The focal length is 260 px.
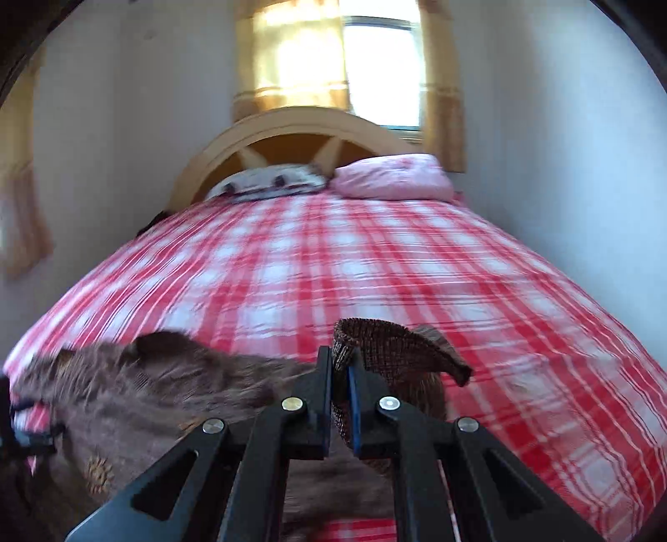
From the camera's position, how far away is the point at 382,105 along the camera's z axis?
54.94 inches

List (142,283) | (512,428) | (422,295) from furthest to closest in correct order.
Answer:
(142,283)
(422,295)
(512,428)

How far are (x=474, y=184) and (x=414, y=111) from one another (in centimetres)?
69.4

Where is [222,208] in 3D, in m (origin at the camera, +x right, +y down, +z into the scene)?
(-0.588, -0.400, 1.180)

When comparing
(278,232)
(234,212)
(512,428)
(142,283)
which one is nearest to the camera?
(512,428)

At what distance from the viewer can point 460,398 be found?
240 mm

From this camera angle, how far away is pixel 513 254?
56.8 cm

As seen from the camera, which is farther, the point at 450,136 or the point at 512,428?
the point at 450,136

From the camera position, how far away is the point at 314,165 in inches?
58.31

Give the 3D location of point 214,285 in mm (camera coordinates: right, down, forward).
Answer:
(-255, -2, 489)

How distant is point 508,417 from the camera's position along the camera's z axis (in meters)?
0.205

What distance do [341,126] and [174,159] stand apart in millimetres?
1223

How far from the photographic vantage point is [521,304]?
0.379 metres

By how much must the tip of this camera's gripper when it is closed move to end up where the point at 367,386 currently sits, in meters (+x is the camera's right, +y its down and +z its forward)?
(0.009, -0.002, -0.045)

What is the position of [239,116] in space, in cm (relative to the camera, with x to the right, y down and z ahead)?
(-64.1, -110.9, 131.9)

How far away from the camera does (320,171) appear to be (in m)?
1.471

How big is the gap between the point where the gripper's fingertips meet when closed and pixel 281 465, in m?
0.079

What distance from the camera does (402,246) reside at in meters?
0.612

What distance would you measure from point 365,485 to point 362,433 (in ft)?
0.477

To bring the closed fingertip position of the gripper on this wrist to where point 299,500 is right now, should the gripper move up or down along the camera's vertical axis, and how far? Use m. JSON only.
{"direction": "down", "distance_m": 0.124}

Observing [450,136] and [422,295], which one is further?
[450,136]

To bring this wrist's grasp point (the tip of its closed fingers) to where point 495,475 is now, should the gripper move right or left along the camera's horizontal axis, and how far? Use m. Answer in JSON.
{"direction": "right", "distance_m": 0.042}

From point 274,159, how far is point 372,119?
704mm

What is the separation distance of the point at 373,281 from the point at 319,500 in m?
0.377

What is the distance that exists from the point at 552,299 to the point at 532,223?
143.5 centimetres

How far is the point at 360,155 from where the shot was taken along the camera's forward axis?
1.459 meters

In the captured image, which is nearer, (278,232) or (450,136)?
(278,232)
